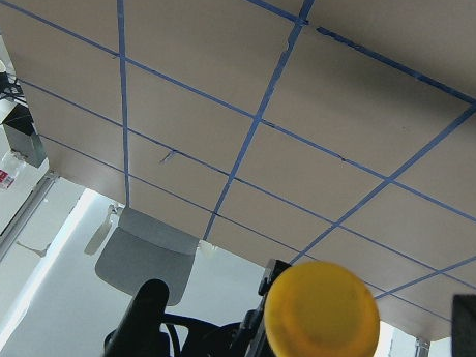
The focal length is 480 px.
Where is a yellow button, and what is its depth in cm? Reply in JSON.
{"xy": [321, 310], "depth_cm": 24.5}
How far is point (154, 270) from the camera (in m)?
2.041
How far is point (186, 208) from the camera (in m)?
1.233
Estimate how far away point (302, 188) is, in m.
0.930
